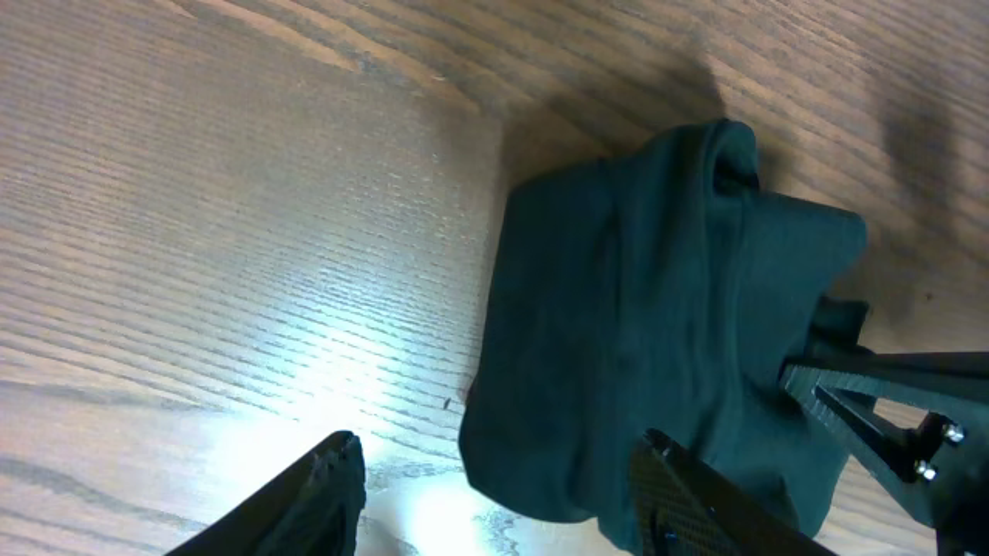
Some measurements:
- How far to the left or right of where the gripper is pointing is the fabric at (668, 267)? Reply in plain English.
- Around 6.8cm to the right.
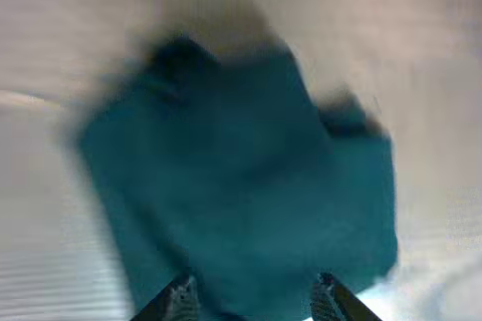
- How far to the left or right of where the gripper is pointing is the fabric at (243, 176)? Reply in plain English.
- Around 0.9cm to the left.
